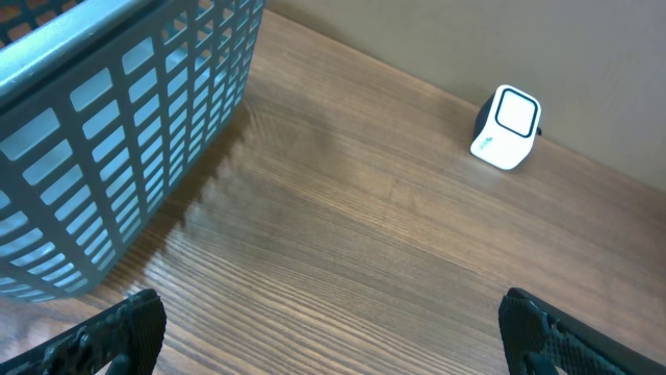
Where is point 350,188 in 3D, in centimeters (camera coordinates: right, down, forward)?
(2.3, 0.0, 48.9)

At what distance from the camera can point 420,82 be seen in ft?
2.257

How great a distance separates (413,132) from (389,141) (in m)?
0.059

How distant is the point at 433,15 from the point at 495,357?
0.548 m

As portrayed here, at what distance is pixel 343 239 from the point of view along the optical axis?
17.29 inches

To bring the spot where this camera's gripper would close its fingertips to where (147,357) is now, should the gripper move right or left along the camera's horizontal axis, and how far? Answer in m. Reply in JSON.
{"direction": "left", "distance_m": 0.048}

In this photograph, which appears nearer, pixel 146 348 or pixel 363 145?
pixel 146 348

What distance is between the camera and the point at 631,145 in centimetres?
67.0

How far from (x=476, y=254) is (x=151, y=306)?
0.475 meters

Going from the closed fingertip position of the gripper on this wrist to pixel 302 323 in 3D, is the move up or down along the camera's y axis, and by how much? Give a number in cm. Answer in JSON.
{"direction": "down", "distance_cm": 11.4}

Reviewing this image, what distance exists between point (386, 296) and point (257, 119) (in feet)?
1.026

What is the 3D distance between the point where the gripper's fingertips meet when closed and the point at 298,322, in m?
0.297

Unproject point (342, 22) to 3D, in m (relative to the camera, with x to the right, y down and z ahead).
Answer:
(0.017, -0.323, 0.656)

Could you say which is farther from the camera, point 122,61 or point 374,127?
point 374,127

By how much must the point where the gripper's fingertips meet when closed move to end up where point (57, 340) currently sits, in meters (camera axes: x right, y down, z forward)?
(-0.053, -0.004, -0.029)

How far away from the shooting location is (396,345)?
38.4cm

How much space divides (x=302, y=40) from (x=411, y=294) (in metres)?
0.504

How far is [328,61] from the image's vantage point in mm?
639

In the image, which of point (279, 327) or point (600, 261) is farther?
point (600, 261)

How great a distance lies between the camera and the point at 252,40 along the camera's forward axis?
0.383 m

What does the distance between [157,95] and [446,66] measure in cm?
57.4

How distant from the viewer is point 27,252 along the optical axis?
20.2 centimetres

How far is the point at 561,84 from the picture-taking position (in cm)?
62.1

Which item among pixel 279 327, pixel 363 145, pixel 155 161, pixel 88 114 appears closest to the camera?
pixel 88 114

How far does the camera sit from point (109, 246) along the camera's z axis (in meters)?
0.299

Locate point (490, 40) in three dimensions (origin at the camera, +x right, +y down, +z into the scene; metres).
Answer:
(0.280, -0.265, 0.600)

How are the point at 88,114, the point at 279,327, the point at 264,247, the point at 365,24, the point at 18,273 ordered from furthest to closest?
the point at 365,24
the point at 264,247
the point at 279,327
the point at 18,273
the point at 88,114
